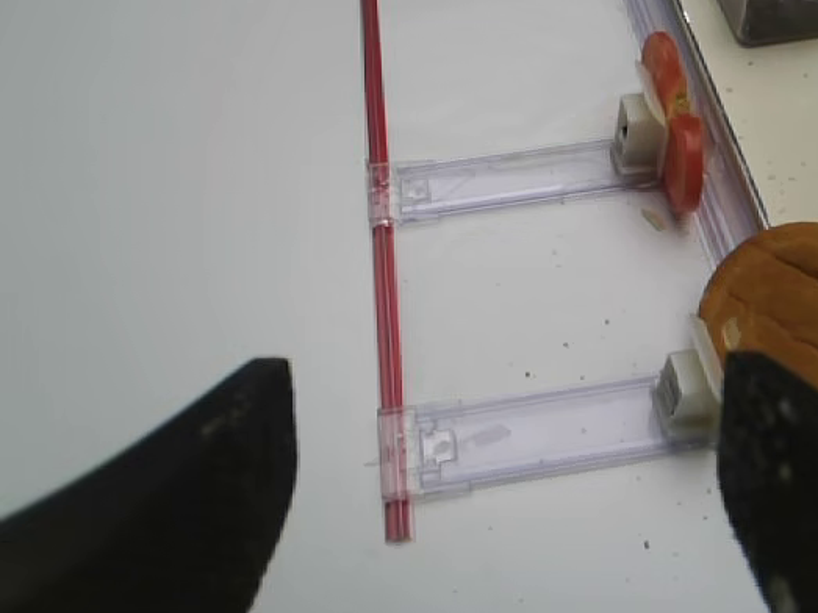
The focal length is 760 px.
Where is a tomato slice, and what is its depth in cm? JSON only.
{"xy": [685, 157], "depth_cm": 34.7}
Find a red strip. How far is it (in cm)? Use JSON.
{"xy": [383, 244], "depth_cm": 39.2}
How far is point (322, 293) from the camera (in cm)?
37.8
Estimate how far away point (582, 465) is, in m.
0.33
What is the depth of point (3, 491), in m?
0.33
